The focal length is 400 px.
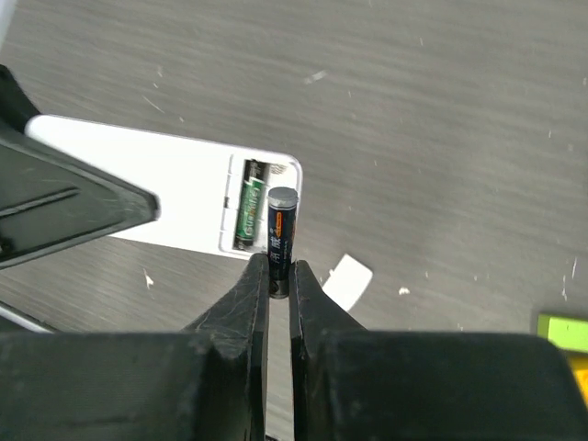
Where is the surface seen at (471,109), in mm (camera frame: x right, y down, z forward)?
(174, -108, 389)

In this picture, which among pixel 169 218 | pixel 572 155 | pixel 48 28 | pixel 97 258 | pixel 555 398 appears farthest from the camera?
pixel 48 28

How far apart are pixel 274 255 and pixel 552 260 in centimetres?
33.9

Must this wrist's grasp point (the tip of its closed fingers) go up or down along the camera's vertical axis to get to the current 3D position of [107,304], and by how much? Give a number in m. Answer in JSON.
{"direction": "down", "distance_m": 0.081}

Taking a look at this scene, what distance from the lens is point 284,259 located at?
13.5 centimetres

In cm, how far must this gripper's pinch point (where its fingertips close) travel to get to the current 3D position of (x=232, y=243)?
5.1

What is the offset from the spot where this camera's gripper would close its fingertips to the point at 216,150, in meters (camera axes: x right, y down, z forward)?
(-0.031, -0.050, 0.037)

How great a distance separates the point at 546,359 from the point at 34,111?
0.249 m

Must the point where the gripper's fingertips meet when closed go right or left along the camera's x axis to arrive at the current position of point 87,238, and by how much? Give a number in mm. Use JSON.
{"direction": "left", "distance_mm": 91}

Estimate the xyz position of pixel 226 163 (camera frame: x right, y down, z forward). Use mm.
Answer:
(-32, -27, 187)

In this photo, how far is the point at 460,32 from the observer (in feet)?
1.297

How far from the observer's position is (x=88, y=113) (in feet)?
1.572

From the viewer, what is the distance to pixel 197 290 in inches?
17.20

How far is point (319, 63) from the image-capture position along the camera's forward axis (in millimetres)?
423

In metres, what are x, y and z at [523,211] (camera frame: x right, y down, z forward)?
(0.216, -0.008, 0.374)

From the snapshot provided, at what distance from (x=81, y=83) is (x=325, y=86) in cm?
30.4

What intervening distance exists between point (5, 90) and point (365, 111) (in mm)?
308

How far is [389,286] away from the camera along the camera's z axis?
0.395 metres

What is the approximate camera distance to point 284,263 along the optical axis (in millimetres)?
135

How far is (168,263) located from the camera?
44.6 centimetres

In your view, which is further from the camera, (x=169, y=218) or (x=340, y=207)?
(x=340, y=207)

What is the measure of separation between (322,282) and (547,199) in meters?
0.226

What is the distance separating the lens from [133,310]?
0.451 m

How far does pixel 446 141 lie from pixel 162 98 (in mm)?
318

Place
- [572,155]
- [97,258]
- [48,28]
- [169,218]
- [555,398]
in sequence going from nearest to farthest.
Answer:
1. [555,398]
2. [169,218]
3. [572,155]
4. [97,258]
5. [48,28]

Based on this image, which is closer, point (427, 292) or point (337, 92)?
point (427, 292)

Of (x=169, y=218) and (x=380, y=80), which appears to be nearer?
(x=169, y=218)
